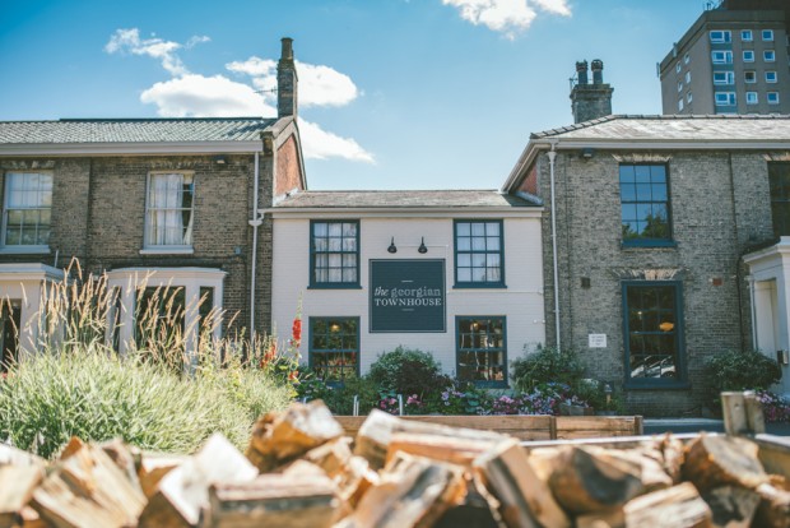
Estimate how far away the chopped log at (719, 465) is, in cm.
251.8
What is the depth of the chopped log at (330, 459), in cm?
248.2
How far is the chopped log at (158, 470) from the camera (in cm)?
250.8
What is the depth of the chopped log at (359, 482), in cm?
240.0
